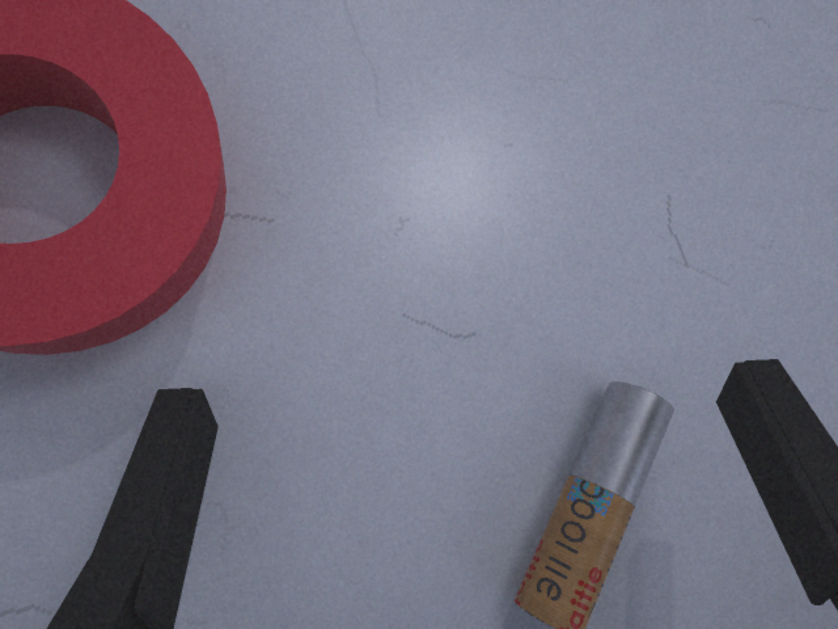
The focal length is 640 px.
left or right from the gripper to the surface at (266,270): left
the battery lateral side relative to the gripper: right
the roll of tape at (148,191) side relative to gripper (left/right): left
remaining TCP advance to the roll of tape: 2.0 cm
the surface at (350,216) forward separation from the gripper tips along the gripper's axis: 3.8 cm
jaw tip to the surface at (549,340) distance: 3.3 cm
